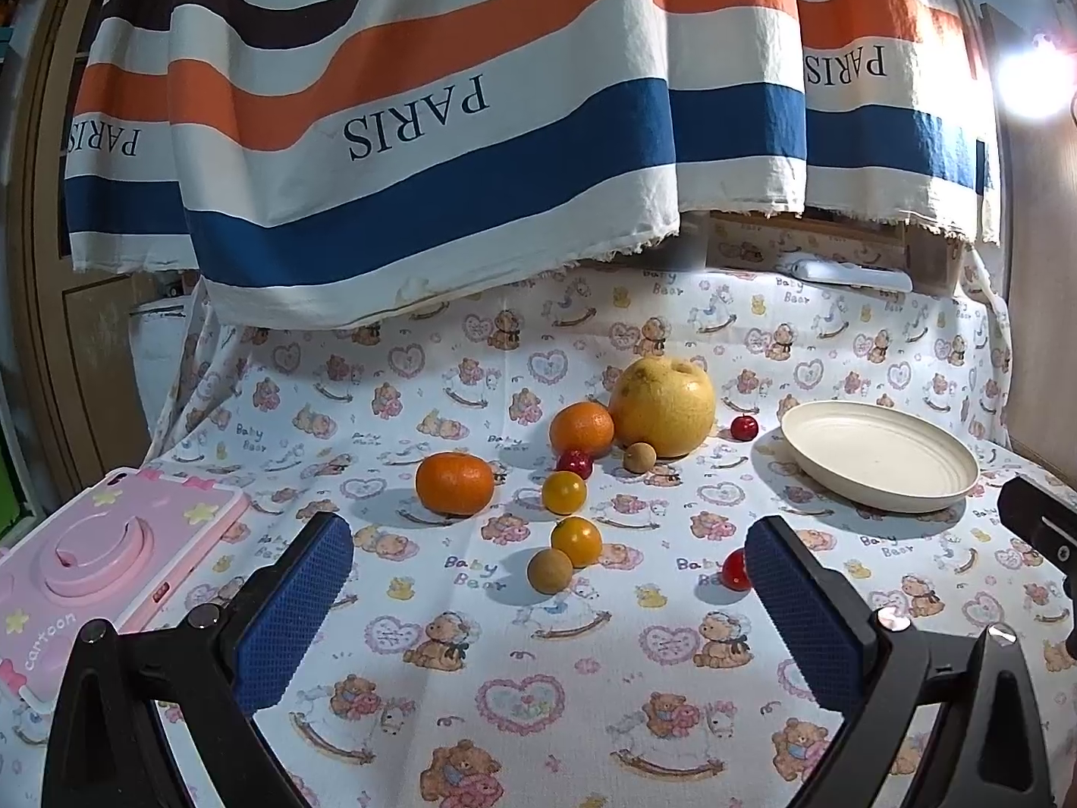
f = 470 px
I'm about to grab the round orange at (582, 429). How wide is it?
Approximately 5 cm.
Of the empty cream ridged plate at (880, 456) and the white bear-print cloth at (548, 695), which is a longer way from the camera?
My answer is the empty cream ridged plate.
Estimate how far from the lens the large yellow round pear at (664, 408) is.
34 cm.
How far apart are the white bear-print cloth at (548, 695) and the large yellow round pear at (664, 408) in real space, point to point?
Estimated: 23 cm.
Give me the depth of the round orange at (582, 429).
I'd say 35 cm.
